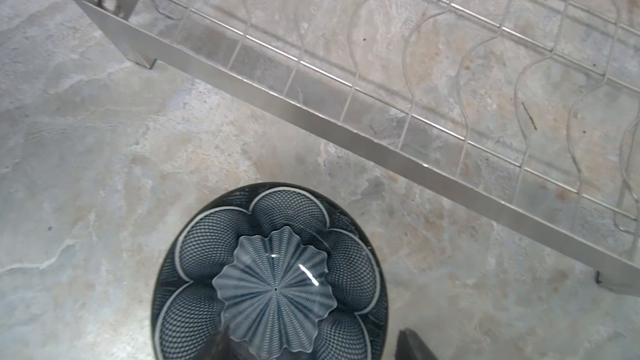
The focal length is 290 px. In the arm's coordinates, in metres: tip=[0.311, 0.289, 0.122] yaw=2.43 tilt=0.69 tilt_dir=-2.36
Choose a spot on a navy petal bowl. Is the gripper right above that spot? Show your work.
Navy petal bowl: pixel (271, 292)
Going straight down, the gripper lands at: (301, 297)
Error right in the picture ≈ -0.019 m
Error up in the picture ≈ 0.004 m
Picture right, in the arm's axes = (cos(yaw), sin(yaw)) = (cos(2.43), sin(2.43)) = (-0.757, 0.653)
Picture up, in the arm's axes = (-sin(yaw), cos(yaw)) = (-0.653, -0.757)
Move = error right × picture right + error up × picture up = -0.019 × (-0.757, 0.653) + 0.004 × (-0.653, -0.757) = (0.012, -0.015) m
New position = tip + move = (0.311, 0.289) + (0.012, -0.015) = (0.323, 0.274) m
Length of the move = √(0.012² + (-0.015)²) = 0.019 m
Lined up (within 0.02 m)? 0.019 < 0.02, so yes
